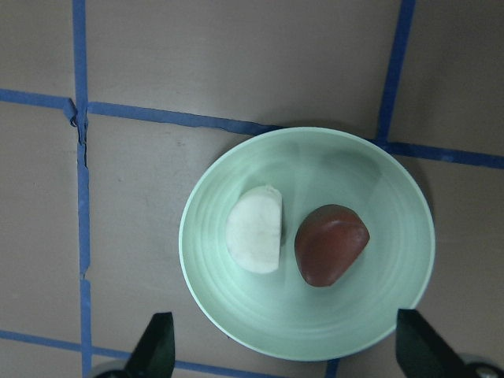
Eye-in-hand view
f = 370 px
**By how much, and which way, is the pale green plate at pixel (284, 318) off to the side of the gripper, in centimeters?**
Close to 1.1 centimeters right.

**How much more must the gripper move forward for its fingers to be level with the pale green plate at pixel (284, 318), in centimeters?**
Approximately 12.2 centimeters.

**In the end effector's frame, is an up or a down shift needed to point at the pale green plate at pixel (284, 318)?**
It's down in the gripper's frame.

